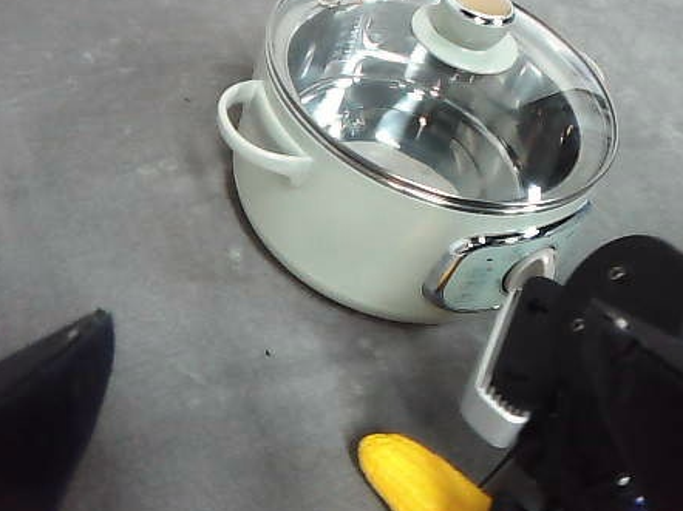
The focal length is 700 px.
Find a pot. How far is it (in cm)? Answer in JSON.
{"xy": [422, 144], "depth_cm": 56.1}
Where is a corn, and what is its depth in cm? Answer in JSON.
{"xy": [433, 499], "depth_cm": 36.0}
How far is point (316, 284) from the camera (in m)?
0.452
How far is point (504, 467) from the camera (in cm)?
30.9
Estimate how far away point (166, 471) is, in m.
0.379
